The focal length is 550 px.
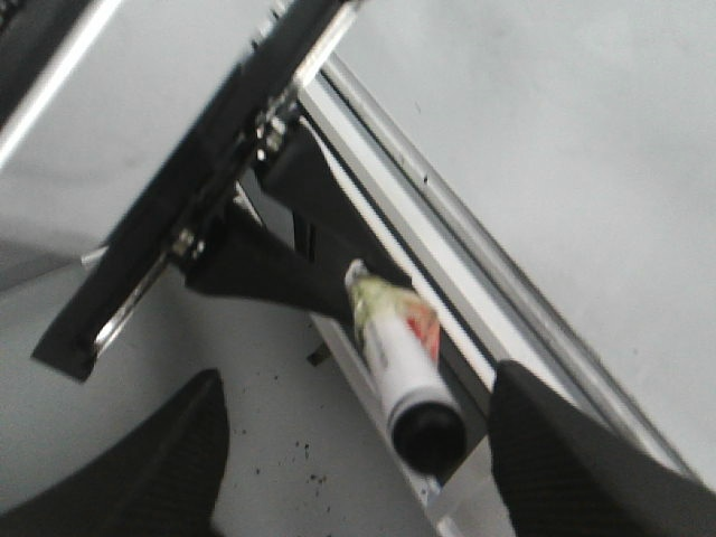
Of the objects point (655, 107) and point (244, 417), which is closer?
point (655, 107)

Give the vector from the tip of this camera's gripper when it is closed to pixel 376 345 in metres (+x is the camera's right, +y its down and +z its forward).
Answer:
(0.003, -0.010, 0.020)

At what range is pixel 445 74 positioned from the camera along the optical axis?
25.8cm

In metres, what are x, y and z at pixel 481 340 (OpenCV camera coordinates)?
(0.073, 0.051, 0.336)

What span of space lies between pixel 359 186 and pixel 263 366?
781 mm

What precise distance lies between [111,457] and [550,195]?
19.6 cm

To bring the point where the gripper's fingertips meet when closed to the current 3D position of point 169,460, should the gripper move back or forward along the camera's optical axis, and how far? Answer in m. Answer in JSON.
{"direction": "back", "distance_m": 0.037}

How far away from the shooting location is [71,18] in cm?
7.4

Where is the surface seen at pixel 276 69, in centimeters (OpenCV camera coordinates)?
(-2.3, -4.9, 14.5)

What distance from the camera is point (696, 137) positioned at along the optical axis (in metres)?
0.165

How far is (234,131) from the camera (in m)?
0.148

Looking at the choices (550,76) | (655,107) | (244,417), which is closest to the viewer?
(655,107)

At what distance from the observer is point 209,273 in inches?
6.56

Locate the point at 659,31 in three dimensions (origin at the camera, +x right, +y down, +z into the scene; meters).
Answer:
(0.087, -0.066, 0.162)

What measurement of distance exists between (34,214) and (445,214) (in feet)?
0.794

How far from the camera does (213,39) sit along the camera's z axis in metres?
0.087

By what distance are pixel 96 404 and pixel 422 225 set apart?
0.946 meters

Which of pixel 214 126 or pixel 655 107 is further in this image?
pixel 655 107

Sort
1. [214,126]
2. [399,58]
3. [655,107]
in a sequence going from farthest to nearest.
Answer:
[399,58]
[655,107]
[214,126]

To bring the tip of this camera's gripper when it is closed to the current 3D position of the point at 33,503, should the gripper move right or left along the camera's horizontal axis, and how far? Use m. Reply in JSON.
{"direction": "left", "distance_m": 0.041}

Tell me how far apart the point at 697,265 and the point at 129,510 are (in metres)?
0.183

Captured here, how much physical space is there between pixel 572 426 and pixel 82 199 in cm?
8.5

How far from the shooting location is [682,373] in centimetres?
20.7

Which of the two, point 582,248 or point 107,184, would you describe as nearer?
point 107,184

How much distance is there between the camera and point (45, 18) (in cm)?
7.4

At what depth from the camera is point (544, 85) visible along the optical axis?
0.683 feet

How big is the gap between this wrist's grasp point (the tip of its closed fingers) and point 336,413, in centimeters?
99.7
